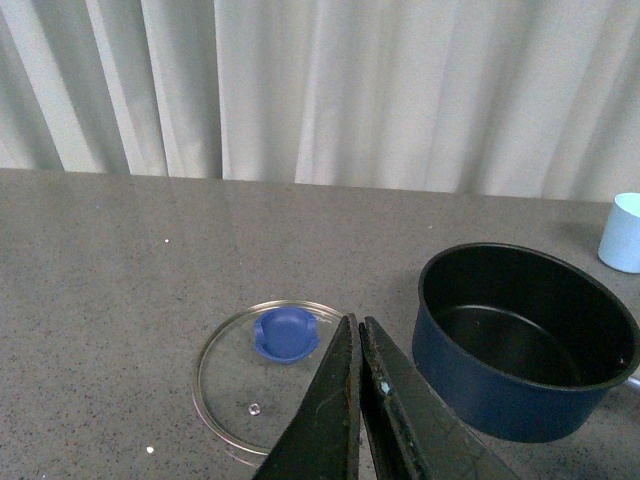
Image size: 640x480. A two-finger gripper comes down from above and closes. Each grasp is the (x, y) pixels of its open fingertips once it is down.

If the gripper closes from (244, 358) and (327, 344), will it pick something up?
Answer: Yes

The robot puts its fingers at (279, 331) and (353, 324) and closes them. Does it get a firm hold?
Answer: No

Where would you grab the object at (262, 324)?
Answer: [[244, 358], [329, 352]]

